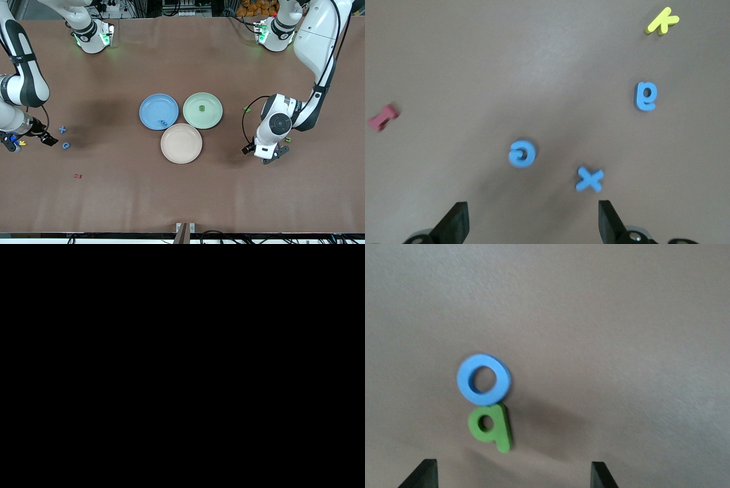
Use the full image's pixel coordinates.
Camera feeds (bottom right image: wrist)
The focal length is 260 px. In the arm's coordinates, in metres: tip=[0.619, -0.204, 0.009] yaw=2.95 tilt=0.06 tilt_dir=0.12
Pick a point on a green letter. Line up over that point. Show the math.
Green letter: at (492, 426)
Going straight down, the gripper lands at: (517, 463)
Gap right in the image ≈ -0.017 m
Gap up in the image ≈ 0.027 m
Image right, in the arm's axes = (cos(yaw), sin(yaw)) = (cos(2.95), sin(2.95)) = (-0.982, 0.190)
Image up, in the arm's axes = (-sin(yaw), cos(yaw)) = (-0.190, -0.982)
Move = gap right × image right + gap up × image up = -0.017 × (-0.982, 0.190) + 0.027 × (-0.190, -0.982) = (0.012, -0.030) m
Goal = tip + move = (0.619, -0.204) + (0.012, -0.030) = (0.631, -0.234) m
Length of the move = √(0.012² + (-0.030)²) = 0.032 m
Lined up to begin with (within 0.02 m)? 0.032 ≥ 0.02, so no
